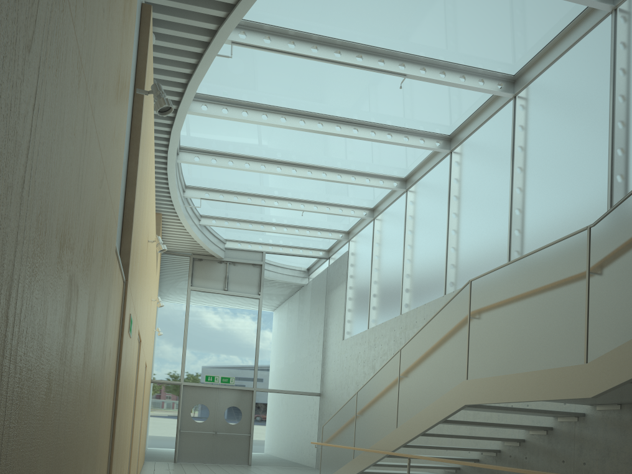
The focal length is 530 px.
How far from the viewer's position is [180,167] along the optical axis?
10.8 metres

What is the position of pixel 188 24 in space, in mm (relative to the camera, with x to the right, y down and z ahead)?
(-1369, -2165, 6561)

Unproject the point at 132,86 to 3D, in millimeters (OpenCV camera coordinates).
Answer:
(-1285, -1000, 4170)

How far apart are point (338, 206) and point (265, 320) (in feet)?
13.5

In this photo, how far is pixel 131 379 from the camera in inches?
193

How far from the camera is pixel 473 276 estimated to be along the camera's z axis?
27.3 ft

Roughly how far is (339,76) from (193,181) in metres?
4.56

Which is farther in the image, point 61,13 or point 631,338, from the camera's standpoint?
point 631,338

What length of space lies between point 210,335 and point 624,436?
36.8 ft

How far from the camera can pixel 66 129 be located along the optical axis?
4.87 ft

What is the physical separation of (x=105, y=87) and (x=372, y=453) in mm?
5900

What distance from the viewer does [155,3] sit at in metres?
6.27

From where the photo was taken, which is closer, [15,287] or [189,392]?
[15,287]

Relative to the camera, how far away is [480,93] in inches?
343

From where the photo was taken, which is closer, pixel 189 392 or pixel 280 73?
pixel 280 73

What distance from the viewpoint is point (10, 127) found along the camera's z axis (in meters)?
1.00

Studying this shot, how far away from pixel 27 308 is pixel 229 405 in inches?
536

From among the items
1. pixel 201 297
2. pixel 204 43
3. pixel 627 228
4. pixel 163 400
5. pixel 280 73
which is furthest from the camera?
pixel 201 297

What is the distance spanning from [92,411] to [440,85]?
7.43 metres

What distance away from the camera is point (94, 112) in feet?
6.37

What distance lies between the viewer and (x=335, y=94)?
8.73 m

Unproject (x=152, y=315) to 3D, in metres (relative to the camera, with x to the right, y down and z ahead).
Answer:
(-3.28, 1.54, 10.61)

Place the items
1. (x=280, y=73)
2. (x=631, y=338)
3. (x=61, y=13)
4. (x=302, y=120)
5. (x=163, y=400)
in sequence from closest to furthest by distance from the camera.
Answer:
1. (x=61, y=13)
2. (x=631, y=338)
3. (x=280, y=73)
4. (x=302, y=120)
5. (x=163, y=400)
